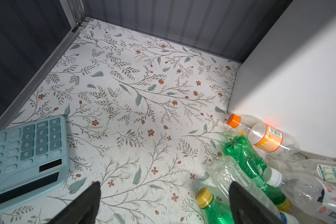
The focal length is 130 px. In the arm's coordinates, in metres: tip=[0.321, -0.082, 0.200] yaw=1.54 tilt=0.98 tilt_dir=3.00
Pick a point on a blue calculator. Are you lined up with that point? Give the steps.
Blue calculator: pixel (23, 151)
Where the gripper would land, going straight down: (147, 192)
Offset right in the picture ≈ -0.222 m
Offset up in the picture ≈ 0.060 m
Picture right, in the arm's axes = (cos(yaw), sin(yaw)) = (cos(1.54), sin(1.54)) = (0.031, 1.000)
Picture up, in the arm's axes = (-sin(yaw), cos(yaw)) = (-1.000, 0.031)
Move = offset right · picture right + offset up · picture up = -0.222 · (0.031, 1.000) + 0.060 · (-1.000, 0.031) = (-0.067, -0.220) m
New position = tip + move = (0.321, -0.082) + (-0.067, -0.220) = (0.254, -0.302) m
Distance to move = √((-0.067)² + (-0.220)²) = 0.230 m
Lined up (within 0.02 m)? 0.230 ≥ 0.02, so no
